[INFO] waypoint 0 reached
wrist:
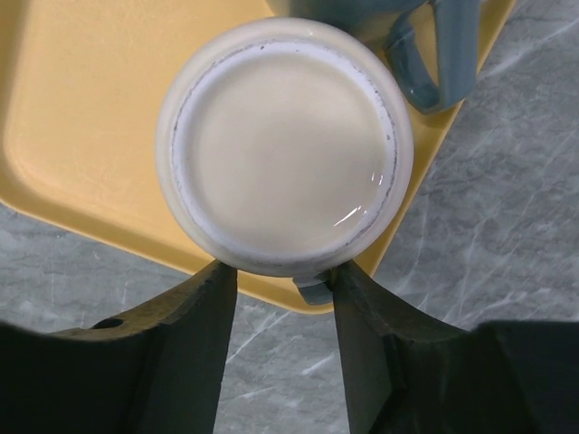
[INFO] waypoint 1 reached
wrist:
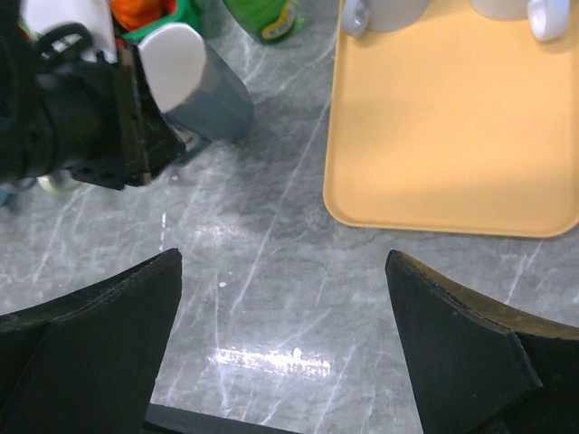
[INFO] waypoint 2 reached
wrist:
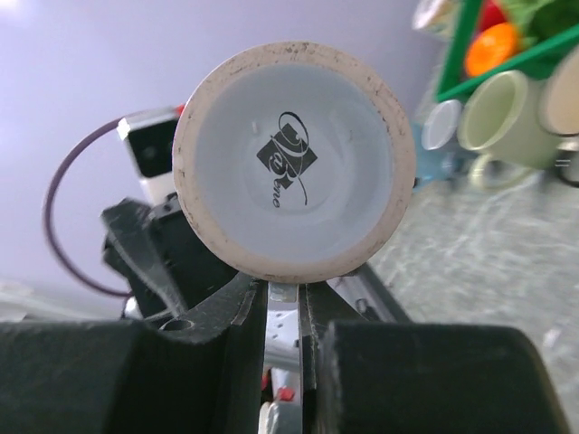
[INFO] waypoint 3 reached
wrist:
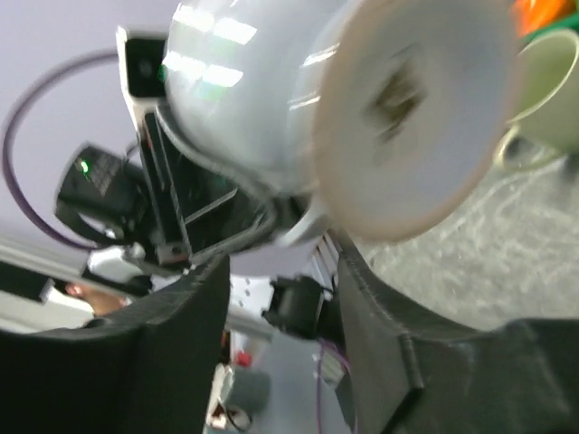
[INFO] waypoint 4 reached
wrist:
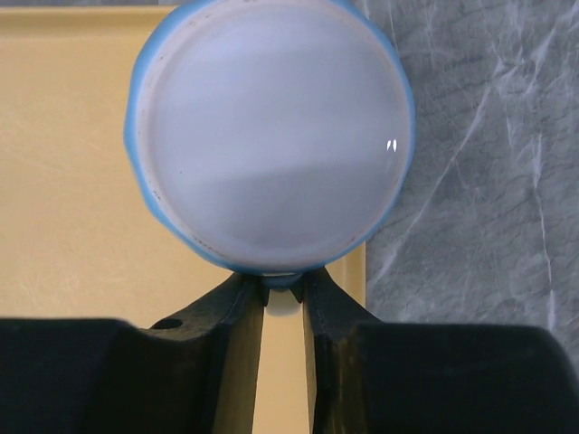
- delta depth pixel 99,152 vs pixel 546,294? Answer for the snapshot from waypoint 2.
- 15.7 in
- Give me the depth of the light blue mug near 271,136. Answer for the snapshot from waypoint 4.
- 3.7 in
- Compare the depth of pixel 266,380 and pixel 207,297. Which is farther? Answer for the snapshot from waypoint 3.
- pixel 266,380
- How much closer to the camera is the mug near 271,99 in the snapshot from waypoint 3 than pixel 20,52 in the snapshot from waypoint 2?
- 22.9 in
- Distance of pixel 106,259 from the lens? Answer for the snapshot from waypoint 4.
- 7.1 in
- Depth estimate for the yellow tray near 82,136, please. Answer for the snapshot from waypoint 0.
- 7.3 in
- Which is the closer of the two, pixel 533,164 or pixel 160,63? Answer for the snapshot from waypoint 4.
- pixel 160,63
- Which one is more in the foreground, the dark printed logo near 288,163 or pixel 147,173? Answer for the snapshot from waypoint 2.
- the dark printed logo near 288,163
